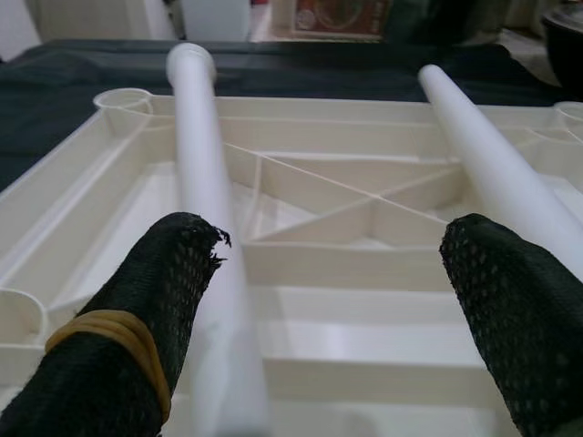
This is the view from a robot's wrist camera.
Quick one: depth of the spot at pixel (177, 264)? Don't use digits.
seventy-eight millimetres
How far off is the spot at pixel (150, 422) from whoever took this picture? Don't use digits.
sixty-two millimetres
From where this photo was taken, how far away is the spot at pixel (285, 322)? Don't use digits.
one hundred ninety-six millimetres
Tell me how far into the scene the spot at pixel (540, 395) sits, measured from the camera. Don't use digits.
sixty-five millimetres
From where the camera is, is the spot at pixel (97, 259) the more distant one compared to the spot at pixel (537, 289)?
yes
Estimate the real-world distance between the spot at pixel (537, 289) and the spot at pixel (97, 259). Don't use digits.
two hundred twenty-five millimetres
Along the viewing direction, how far away is the spot at pixel (510, 283)? Don't use digits.
seventy-three millimetres
